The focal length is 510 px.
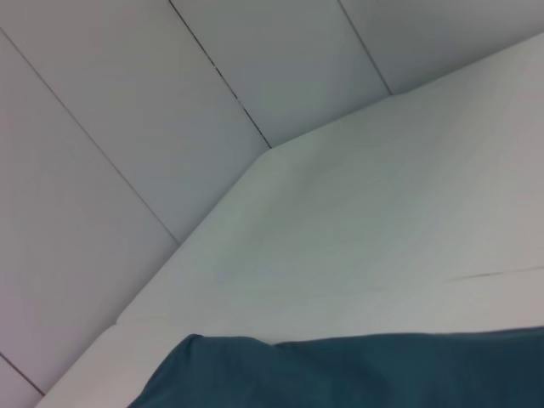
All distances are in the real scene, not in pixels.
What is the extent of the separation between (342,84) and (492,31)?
317 mm

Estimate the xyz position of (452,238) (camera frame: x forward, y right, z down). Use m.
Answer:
(0.537, 0.182, 0.033)

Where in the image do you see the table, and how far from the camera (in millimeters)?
[357, 239], 657 millimeters

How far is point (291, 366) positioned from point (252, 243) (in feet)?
1.206

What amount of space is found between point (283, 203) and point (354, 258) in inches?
12.83

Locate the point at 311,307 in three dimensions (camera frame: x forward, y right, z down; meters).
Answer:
(0.589, 0.039, 0.116)

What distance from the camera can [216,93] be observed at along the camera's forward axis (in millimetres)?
1264

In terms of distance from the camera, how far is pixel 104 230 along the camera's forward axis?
3.331ft

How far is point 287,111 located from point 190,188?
29.8 cm

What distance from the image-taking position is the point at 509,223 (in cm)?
50.0

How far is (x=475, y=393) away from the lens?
0.361m

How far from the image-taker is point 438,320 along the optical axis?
451 mm

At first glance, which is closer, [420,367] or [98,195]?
[420,367]

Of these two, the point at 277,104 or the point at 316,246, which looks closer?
the point at 316,246

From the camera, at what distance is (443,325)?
1.451ft

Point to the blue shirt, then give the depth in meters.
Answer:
(357, 374), 0.450 meters

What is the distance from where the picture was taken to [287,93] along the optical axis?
3.953 feet

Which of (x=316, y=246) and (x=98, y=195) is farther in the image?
(x=98, y=195)

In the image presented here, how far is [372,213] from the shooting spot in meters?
0.688
